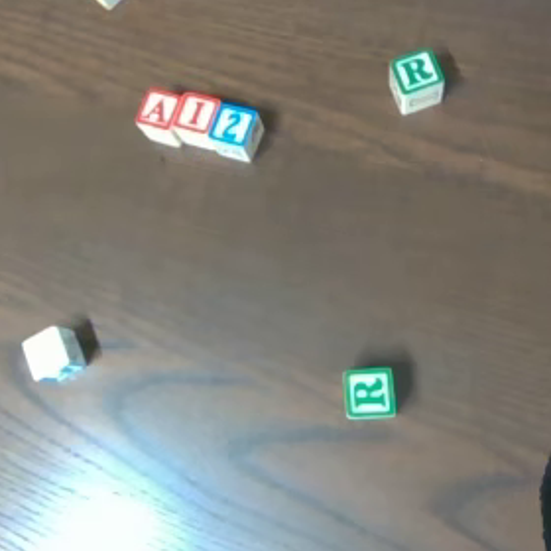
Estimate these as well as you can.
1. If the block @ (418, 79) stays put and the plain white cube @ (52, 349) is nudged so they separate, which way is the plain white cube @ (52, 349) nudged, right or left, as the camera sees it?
Left
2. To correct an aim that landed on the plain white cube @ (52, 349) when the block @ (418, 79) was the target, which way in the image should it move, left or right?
Right
